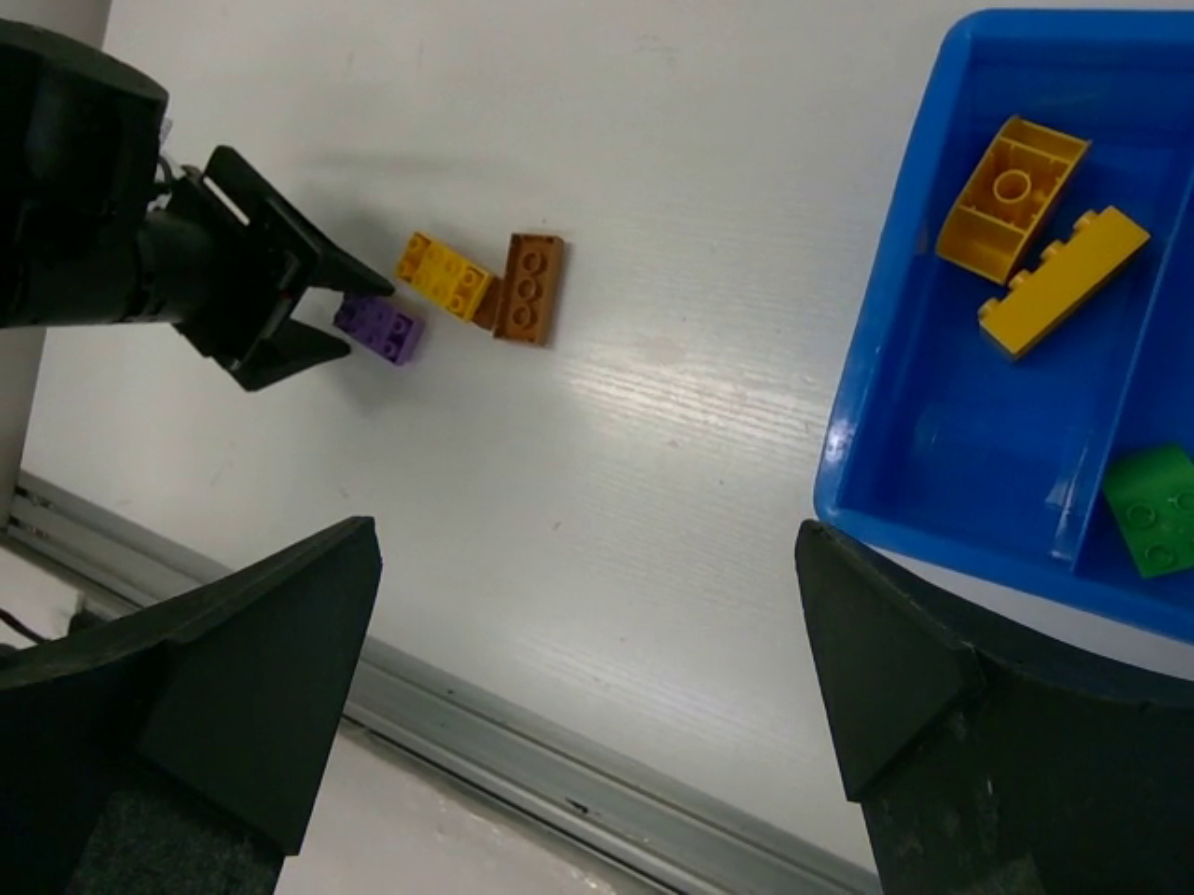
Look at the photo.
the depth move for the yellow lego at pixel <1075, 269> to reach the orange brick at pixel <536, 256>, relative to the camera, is farther
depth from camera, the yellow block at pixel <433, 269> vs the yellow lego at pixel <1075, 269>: farther
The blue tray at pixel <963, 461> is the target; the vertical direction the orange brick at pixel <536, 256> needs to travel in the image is down.
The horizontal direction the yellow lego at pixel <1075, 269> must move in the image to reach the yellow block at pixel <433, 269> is left.
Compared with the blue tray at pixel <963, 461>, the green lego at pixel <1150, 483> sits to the right in the photo.
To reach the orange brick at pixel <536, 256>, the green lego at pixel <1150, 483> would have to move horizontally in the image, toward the left.
